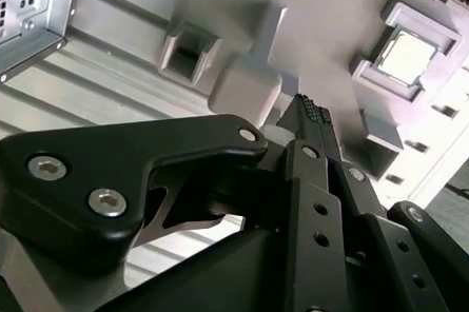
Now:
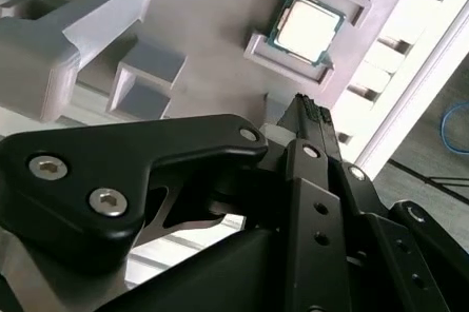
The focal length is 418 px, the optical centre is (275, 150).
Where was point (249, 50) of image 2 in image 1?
[356, 73]
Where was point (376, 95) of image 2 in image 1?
[454, 112]
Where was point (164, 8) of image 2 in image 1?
[288, 38]
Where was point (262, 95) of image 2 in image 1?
[360, 110]
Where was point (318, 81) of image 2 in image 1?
[410, 100]
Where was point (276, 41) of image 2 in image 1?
[380, 67]
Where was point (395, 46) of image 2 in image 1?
out of view
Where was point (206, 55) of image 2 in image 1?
[316, 76]
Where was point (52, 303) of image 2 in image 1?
on the gripper
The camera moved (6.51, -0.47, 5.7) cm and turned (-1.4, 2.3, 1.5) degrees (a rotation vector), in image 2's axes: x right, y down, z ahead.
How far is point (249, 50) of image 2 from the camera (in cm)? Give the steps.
Match in image 1: (356, 73)
Lens distortion: small
Corrected for the turn = (356, 73) rotated by (1.4, -2.3, -1.5) degrees = (337, 61)
Parallax in x = 337 - 249 = 88 px
Pixels from centre = 337 - 275 = 62 px
Depth = (focal length · move right - pixels from centre · move ahead) / parallax = (418 · 6.51 - 62 · 5.7) / 88 = (2721.18 - 353.4) / 88 = 2367.78 / 88 = 26.9 cm
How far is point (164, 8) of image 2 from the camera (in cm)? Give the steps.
Match in image 1: (288, 38)
Lens distortion: small
Corrected for the turn = (288, 38) rotated by (1.4, -2.3, -1.5) degrees = (268, 27)
Parallax in x = 268 - 164 = 104 px
Pixels from centre = 268 - 275 = -7 px
Depth = (focal length · move right - pixels from centre · move ahead) / parallax = (418 · 6.51 - (-7) · 5.7) / 104 = (2721.18 - (-39.9)) / 104 = 2761.08 / 104 = 26.5 cm
